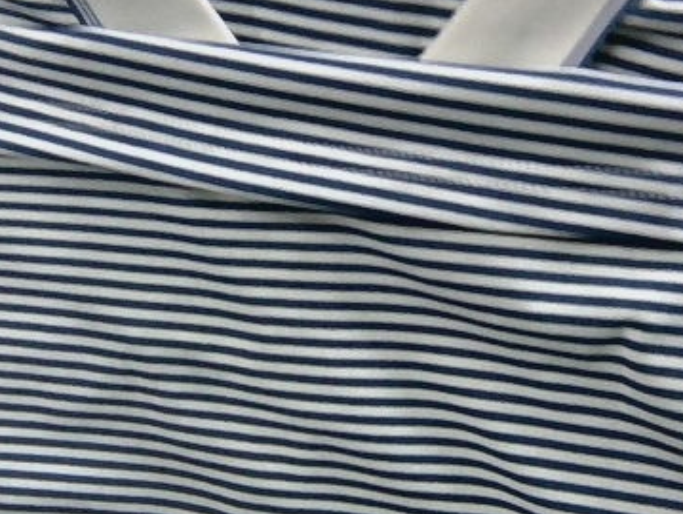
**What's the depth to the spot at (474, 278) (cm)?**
Roughly 26.7 centimetres.

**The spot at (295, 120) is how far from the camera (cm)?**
Roughly 27.4 centimetres.

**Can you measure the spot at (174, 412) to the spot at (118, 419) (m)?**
Roughly 0.021 metres.

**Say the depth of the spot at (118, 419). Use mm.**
Roughly 313 millimetres.

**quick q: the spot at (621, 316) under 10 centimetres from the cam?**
No.

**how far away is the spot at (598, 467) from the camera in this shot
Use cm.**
Roughly 26.8 centimetres.

